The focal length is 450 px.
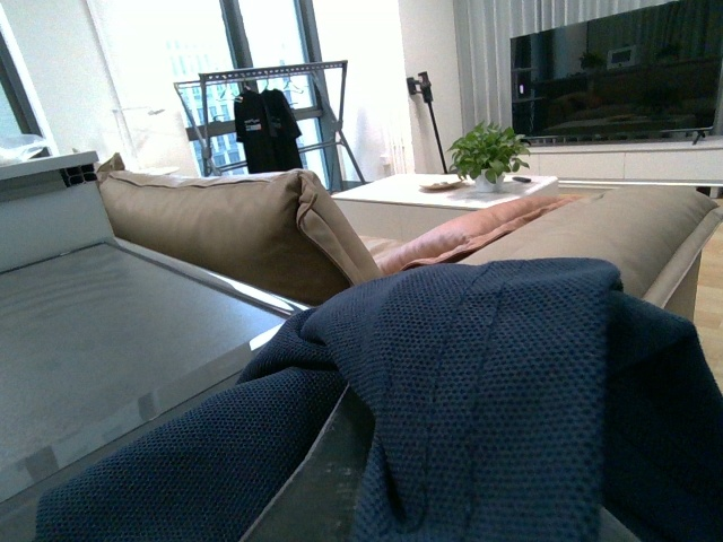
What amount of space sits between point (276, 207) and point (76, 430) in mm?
429

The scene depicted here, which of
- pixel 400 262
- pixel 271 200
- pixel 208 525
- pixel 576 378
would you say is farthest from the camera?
pixel 400 262

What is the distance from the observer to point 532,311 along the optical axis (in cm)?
6.4

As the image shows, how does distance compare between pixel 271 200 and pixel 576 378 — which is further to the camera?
pixel 271 200

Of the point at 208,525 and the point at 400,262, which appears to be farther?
the point at 400,262

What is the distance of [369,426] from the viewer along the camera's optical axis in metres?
0.069

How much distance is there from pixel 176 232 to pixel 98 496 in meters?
0.746

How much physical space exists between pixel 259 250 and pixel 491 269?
59.0 centimetres

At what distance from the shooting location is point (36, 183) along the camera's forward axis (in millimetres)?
569

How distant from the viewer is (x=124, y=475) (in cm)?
8.6

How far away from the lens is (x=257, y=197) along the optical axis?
24.89 inches

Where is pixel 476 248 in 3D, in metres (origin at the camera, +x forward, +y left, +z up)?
(0.877, -0.224, 0.055)

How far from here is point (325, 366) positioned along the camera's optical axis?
3.74 inches

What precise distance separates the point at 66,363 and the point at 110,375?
0.049m

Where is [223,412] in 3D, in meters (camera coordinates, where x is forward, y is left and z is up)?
(0.091, 0.028, -0.027)

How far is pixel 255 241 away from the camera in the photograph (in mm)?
636

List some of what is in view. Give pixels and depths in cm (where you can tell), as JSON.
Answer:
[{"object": "clothes", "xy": [486, 395], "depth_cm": 6.0}, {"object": "tan sofa", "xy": [227, 227], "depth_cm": 67.0}, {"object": "low white table", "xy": [451, 192]}]

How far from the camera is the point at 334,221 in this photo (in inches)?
25.56
